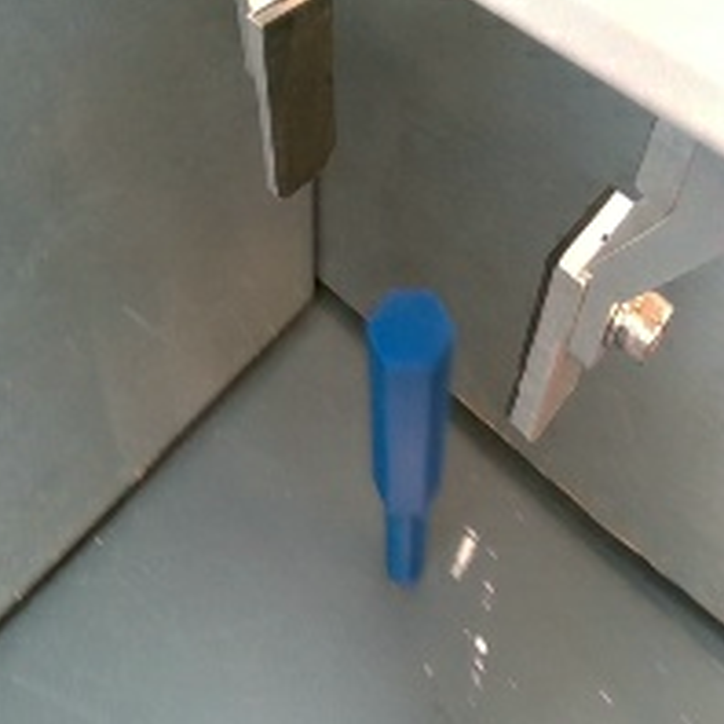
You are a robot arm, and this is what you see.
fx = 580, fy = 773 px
- So how far is the point at column 34, row 495 from the point at column 378, row 63?
A. 0.389m
B. 0.203m
- B
- How far is the point at column 418, row 455 from the point at column 53, row 484?
A. 0.089m
B. 0.150m
C. 0.053m
- B
- How far is the point at column 53, row 484 from where the picture was taken?
A. 0.451m
B. 0.054m
C. 0.222m
D. 0.109m
- C
- Please tell me the depth of the point at column 418, row 455 as seen from the camera.
A. 0.161m
B. 0.096m
- A
- How far does the point at column 378, row 63 lie from the point of view of this shot?
A. 0.271m
B. 0.135m
- A
- At what distance from the camera does the point at column 34, row 495 appear?
A. 0.876m
B. 0.438m
C. 0.219m
- C
- The point at column 115, row 575 from the point at column 521, row 316, distance?
A. 0.824m
B. 0.182m
C. 0.387m
- B
- Find the depth of the point at column 115, row 575.
A. 0.226m
B. 0.377m
- A
